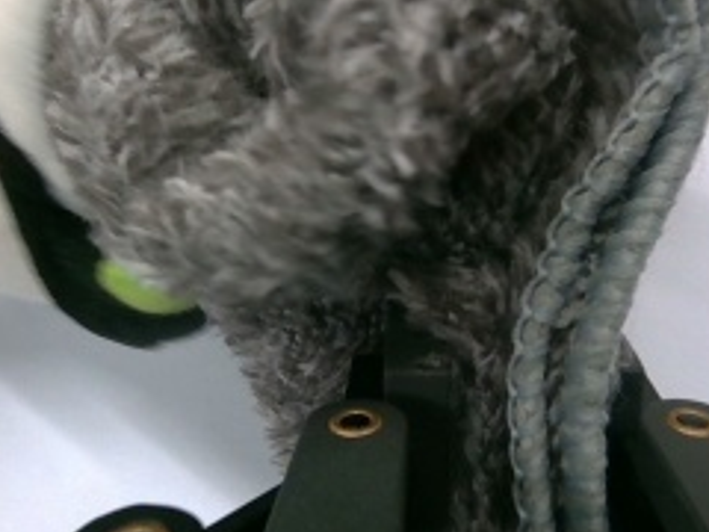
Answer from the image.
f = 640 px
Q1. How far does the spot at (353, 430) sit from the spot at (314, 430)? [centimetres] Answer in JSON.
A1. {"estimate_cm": 0.5}

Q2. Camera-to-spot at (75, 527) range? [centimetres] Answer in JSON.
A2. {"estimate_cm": 21.1}

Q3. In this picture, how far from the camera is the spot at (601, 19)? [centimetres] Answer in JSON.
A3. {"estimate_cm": 7.1}

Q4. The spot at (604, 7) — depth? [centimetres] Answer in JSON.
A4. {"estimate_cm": 7.0}

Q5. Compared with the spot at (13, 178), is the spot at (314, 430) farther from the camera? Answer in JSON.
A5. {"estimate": false}

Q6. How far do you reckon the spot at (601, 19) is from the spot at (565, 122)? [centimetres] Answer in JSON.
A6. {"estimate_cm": 1.2}

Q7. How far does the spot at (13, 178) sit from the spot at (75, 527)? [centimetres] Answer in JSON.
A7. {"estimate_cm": 11.7}

